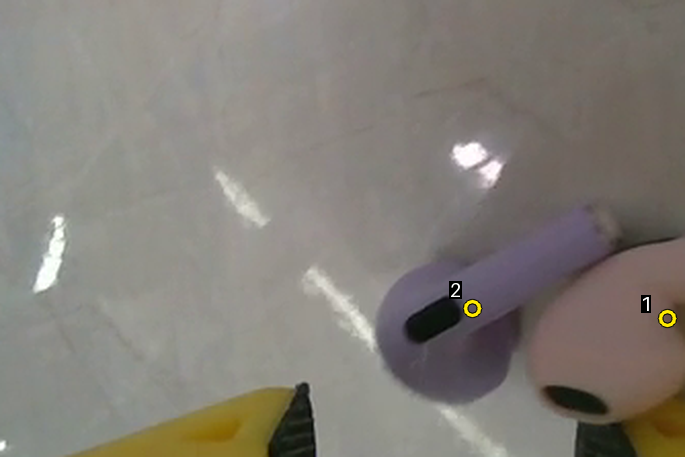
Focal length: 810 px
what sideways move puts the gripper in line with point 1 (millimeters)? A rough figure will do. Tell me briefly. For point 1: 22mm to the right.
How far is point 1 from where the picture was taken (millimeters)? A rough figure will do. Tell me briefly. Roughly 79mm.
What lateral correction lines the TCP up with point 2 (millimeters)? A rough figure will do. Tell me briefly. 3mm to the right.
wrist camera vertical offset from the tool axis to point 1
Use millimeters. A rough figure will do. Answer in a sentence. Move 21mm up.
